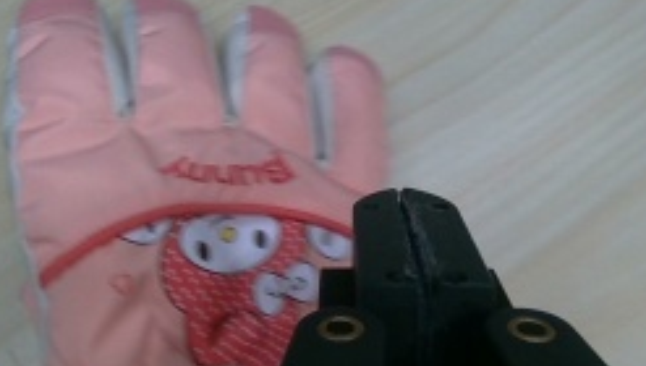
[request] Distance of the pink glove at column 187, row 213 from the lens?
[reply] 14.0 cm.
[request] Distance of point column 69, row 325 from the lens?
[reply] 12.8 cm.
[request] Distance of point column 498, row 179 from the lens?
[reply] 18.5 cm.
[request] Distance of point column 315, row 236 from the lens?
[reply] 14.8 cm.
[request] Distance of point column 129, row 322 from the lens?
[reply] 12.8 cm.
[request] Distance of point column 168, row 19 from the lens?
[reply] 18.3 cm.
